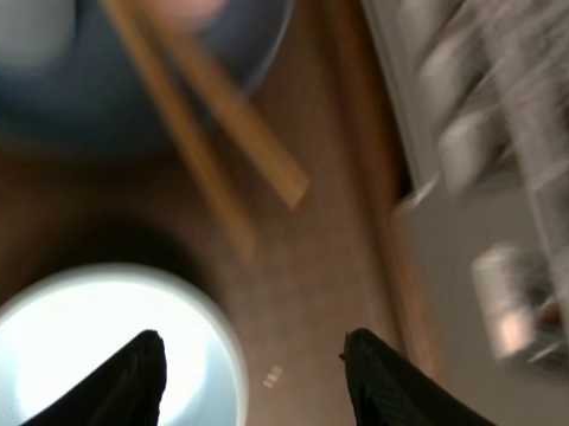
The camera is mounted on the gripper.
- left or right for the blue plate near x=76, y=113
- Left.
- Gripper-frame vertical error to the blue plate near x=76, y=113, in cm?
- Up: 3.0 centimeters.
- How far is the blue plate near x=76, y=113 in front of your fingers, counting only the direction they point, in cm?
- 13.8 centimeters.
